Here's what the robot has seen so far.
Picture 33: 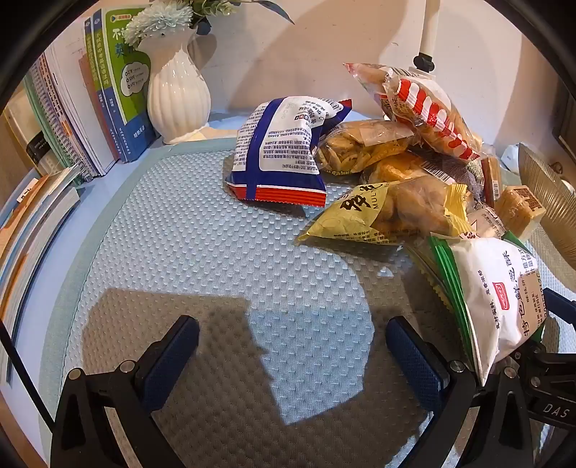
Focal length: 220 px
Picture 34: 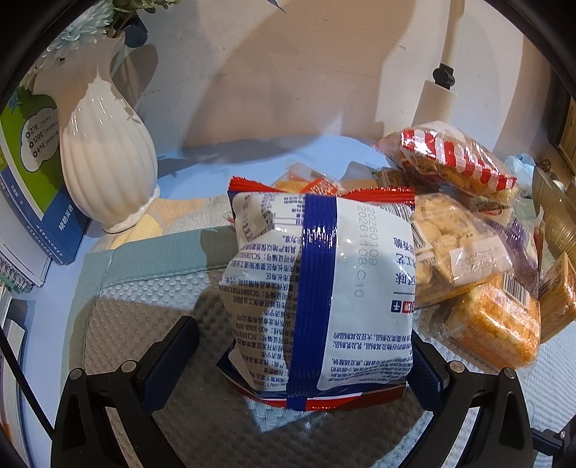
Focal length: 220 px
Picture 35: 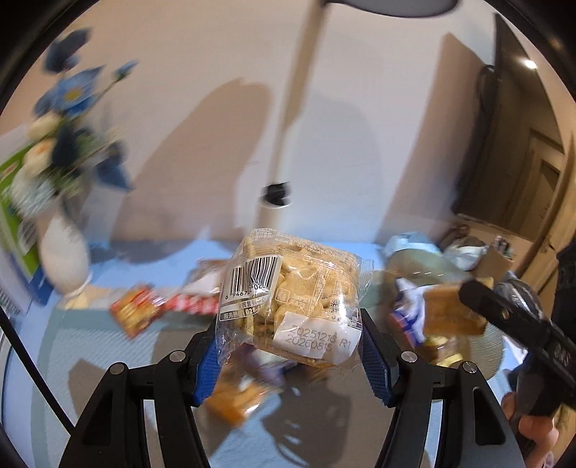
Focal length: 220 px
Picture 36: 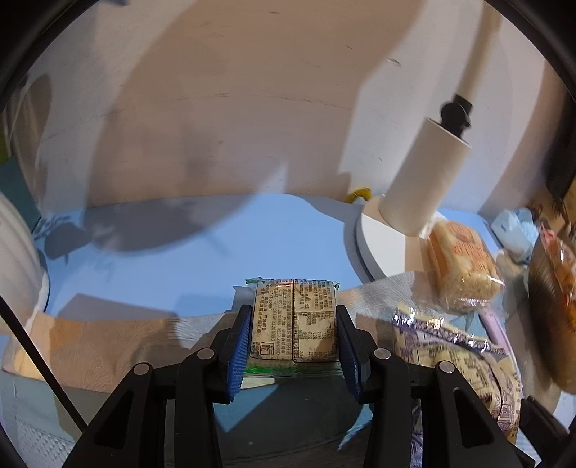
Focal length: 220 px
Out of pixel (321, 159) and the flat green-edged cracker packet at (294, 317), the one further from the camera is pixel (321, 159).
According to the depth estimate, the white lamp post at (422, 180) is 15 cm from the camera.
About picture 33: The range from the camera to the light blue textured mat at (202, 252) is 14 cm.
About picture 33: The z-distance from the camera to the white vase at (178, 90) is 20 cm.
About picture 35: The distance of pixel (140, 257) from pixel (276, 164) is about 30 cm.
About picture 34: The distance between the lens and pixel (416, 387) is 7 cm.
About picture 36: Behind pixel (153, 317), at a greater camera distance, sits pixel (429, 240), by 5 cm.
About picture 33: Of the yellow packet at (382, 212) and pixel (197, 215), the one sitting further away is pixel (197, 215).
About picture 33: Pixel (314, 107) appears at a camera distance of 13 cm.
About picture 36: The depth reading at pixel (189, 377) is 6 cm.
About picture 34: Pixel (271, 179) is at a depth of 21 cm.
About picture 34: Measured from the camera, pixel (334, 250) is 6 cm away.
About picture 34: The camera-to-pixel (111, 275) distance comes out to 12 cm.
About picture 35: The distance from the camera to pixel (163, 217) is 36 cm.
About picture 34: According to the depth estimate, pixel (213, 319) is 11 cm from the camera.
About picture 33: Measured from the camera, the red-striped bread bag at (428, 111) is 10 cm away.
